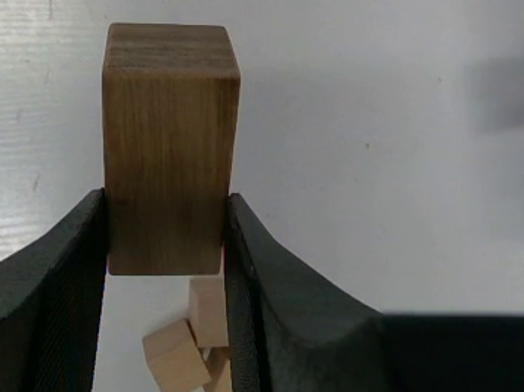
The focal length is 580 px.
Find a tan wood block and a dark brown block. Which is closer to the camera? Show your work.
Tan wood block: pixel (217, 389), depth ~ 34.0 cm
Dark brown block: pixel (169, 75), depth ~ 12.3 cm
Compare the depths: 12.3 < 34.0
Closer: dark brown block
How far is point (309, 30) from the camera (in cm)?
35.4
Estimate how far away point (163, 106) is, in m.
0.126
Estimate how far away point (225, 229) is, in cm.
14.2
